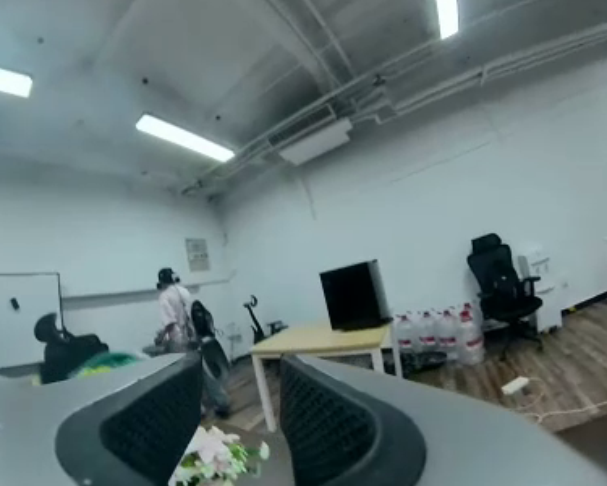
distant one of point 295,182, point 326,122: Point 295,182
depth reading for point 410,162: 9.8ft
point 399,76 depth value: 8.9ft
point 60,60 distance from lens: 3.8ft
